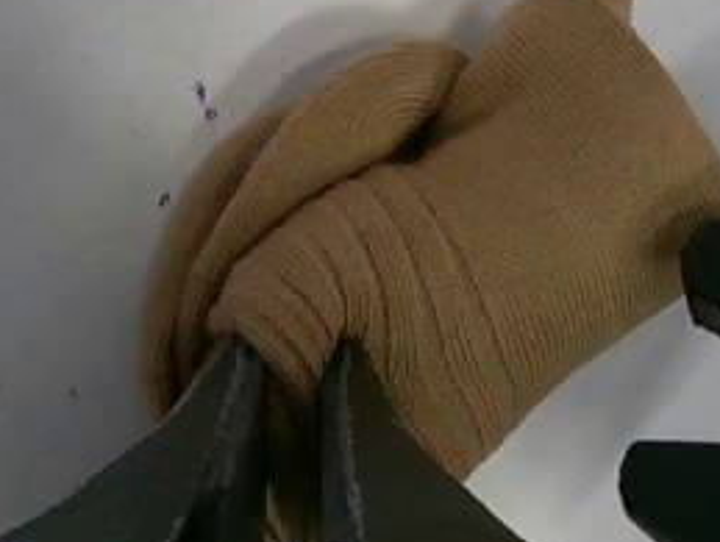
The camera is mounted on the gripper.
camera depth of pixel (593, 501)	24.6 cm
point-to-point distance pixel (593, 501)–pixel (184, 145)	13.5 cm
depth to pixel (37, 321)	15.2 cm
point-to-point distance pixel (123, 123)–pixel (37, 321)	3.1 cm
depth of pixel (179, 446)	10.3 cm
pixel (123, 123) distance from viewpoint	15.5 cm
